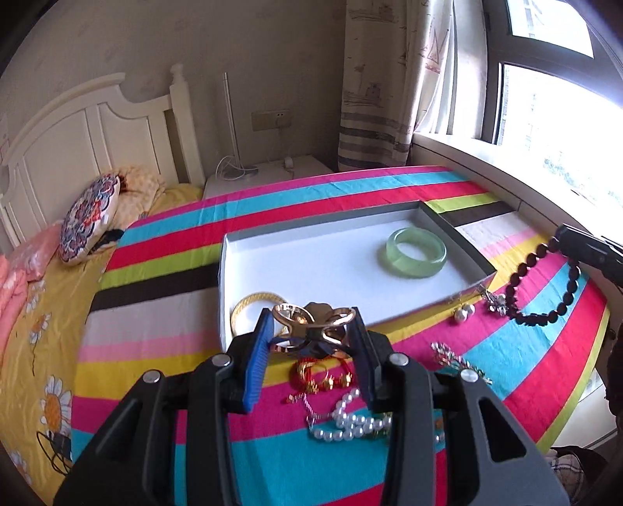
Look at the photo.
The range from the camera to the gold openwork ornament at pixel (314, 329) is 4 inches.
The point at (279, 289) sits 10 inches from the camera.
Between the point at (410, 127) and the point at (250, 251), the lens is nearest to the point at (250, 251).
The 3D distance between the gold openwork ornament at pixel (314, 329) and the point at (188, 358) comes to 6 inches.
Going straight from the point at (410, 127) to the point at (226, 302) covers 27 inches.
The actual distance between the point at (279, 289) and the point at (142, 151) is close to 40 inches.
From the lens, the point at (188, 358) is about 8 inches away.
